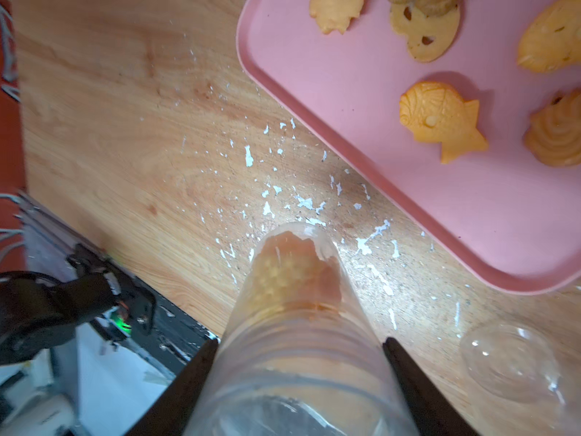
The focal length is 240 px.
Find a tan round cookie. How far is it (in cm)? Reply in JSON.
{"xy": [429, 32], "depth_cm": 16.4}
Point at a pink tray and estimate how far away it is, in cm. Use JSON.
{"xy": [530, 221], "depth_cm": 16.7}
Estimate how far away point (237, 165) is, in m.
0.261
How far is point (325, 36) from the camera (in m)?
0.198
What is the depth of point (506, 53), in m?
0.156
